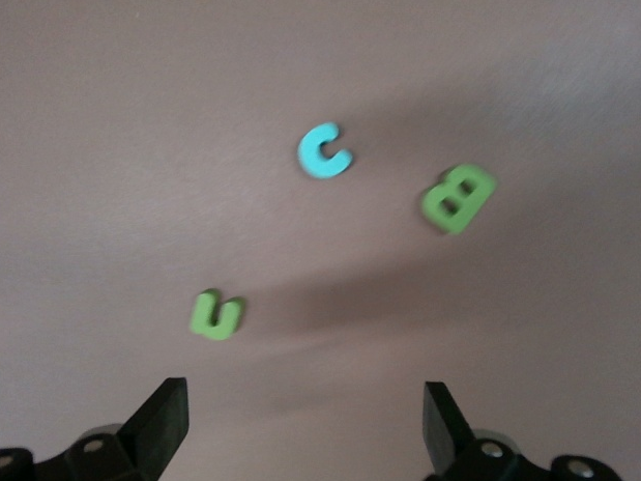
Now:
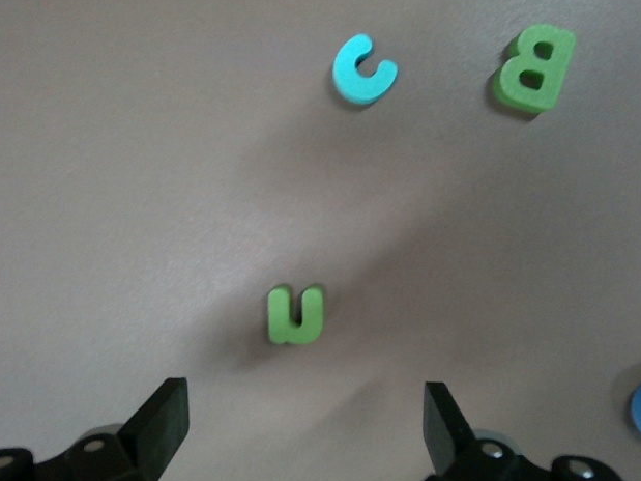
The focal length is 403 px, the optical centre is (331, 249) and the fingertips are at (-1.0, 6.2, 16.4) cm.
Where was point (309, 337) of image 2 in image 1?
[220, 335]
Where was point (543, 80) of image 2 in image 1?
[458, 210]
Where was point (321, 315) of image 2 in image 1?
[236, 323]
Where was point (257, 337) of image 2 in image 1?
[179, 323]
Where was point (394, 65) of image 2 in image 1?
[349, 156]
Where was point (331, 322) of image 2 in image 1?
[242, 330]
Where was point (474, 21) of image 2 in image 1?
[425, 142]
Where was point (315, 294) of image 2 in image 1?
[234, 308]
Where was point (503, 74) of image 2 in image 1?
[430, 194]
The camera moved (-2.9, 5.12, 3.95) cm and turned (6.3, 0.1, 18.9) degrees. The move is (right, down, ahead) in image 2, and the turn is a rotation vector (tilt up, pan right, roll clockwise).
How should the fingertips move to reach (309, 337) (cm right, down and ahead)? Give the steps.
Same point in image 1: (220, 335)
Lens distortion: small
Corrected for the turn = (220, 335) rotated by (-6.3, -0.1, -18.9) degrees = (258, 415)
Parallax in y = 415 - 337 = 78 px
Pixels from centre = 415 - 249 = 166 px
Depth = (focal length * move down - pixels from centre * move ahead) / parallax = (403 * 5.12 - 166 * 3.95) / 78 = (2063.36 - 655.7) / 78 = 1407.66 / 78 = 18.0 cm
Right of the camera = (x - centre x) * depth / focal length = (309 - 331) * 18.0 / 403 = -1.0 cm
Down from the camera = (y - centre y) * depth / focal length = (337 - 249) * 18.0 / 403 = 3.9 cm
From the fingertips = (right, down, depth) - fingertips = (-1.0, 3.9, 18.0) - (-1.0, 6.2, 16.4) = (0.0, -2.3, 1.6) cm
Between the fingers? no
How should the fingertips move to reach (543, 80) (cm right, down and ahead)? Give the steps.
Same point in image 1: (458, 210)
Lens distortion: small
Corrected for the turn = (458, 210) rotated by (-6.3, -0.1, -18.9) degrees = (444, 215)
Parallax in y = 215 - 80 = 135 px
Pixels from centre = 215 - 249 = -34 px
Depth = (focal length * move down - pixels from centre * move ahead) / parallax = (403 * 5.12 - (-34) * 3.95) / 135 = (2063.36 - (-134.3)) / 135 = 2197.66 / 135 = 16.3 cm
Right of the camera = (x - centre x) * depth / focal length = (543 - 331) * 16.3 / 403 = 8.6 cm
Down from the camera = (y - centre y) * depth / focal length = (80 - 249) * 16.3 / 403 = -6.8 cm
From the fingertips = (right, down, depth) - fingertips = (8.6, -6.8, 16.3) - (-1.0, 6.2, 16.4) = (9.6, -13.0, -0.1) cm
Between the fingers? no
